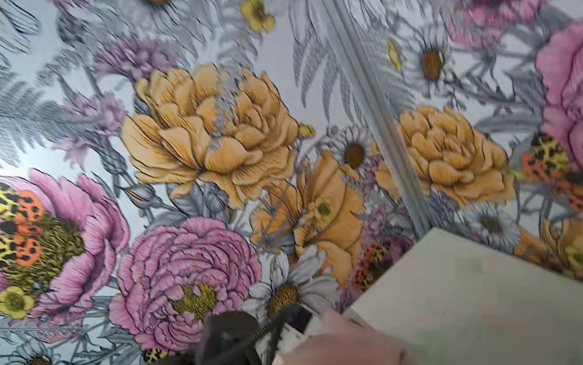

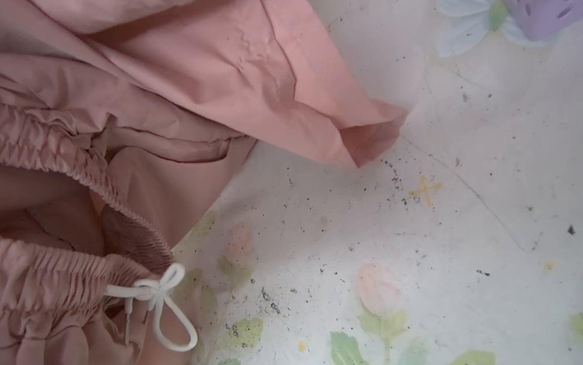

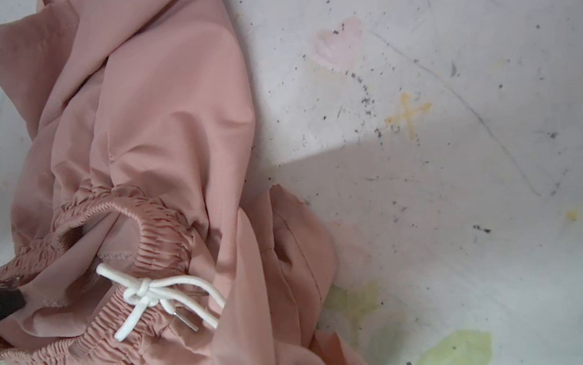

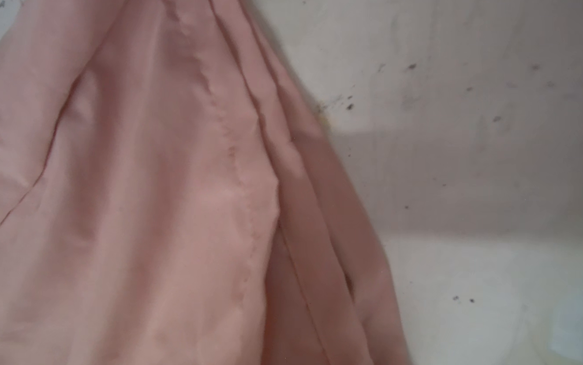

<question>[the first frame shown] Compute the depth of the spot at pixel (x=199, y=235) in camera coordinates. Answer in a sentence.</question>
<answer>The spot at pixel (x=199, y=235) sits 63.8 cm from the camera.</answer>
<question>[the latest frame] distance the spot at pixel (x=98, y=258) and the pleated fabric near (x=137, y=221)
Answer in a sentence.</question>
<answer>The distance separating the spot at pixel (x=98, y=258) and the pleated fabric near (x=137, y=221) is roughly 2.9 cm.</answer>
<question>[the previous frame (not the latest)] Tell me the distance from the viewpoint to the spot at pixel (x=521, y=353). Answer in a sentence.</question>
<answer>The distance from the camera to the spot at pixel (x=521, y=353) is 15.3 cm.</answer>
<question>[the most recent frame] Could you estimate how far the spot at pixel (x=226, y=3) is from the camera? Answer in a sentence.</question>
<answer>The distance between the camera and the spot at pixel (x=226, y=3) comes out to 14.2 cm.</answer>
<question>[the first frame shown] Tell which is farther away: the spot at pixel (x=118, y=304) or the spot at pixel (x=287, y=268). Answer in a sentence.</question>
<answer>Ranking the spot at pixel (x=118, y=304) and the spot at pixel (x=287, y=268) by depth, the farther comes out as the spot at pixel (x=287, y=268).</answer>
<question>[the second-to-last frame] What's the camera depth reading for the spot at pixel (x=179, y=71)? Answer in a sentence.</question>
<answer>The estimated depth of the spot at pixel (x=179, y=71) from the camera is 22.8 cm.</answer>
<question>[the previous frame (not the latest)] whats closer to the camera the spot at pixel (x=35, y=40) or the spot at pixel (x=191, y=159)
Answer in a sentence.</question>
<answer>Comparing how far the spot at pixel (x=35, y=40) and the spot at pixel (x=191, y=159) are from the camera, the nearer is the spot at pixel (x=191, y=159).</answer>
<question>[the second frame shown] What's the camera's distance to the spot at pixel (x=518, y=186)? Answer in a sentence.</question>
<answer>In camera coordinates, the spot at pixel (x=518, y=186) has a depth of 23.5 cm.</answer>
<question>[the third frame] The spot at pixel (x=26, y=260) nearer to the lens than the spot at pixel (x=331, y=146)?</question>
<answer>No.</answer>
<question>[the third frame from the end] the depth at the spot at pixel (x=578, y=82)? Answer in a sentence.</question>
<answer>Relative to the camera, the spot at pixel (x=578, y=82) sits at a depth of 24.0 cm.</answer>
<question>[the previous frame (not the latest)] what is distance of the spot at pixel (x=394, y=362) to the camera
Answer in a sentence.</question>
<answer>Measured from the camera, the spot at pixel (x=394, y=362) is 17.4 cm away.</answer>
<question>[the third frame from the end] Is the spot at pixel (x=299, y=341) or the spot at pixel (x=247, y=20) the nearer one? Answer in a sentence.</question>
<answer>From the camera's viewpoint, the closer of the spot at pixel (x=299, y=341) and the spot at pixel (x=247, y=20) is the spot at pixel (x=247, y=20).</answer>
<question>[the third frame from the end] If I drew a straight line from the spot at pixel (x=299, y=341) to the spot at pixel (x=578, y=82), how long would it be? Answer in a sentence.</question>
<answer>The vector from the spot at pixel (x=299, y=341) to the spot at pixel (x=578, y=82) has a length of 29.4 cm.</answer>
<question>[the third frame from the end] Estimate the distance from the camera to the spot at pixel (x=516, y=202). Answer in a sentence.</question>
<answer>The spot at pixel (x=516, y=202) sits 23.2 cm from the camera.</answer>
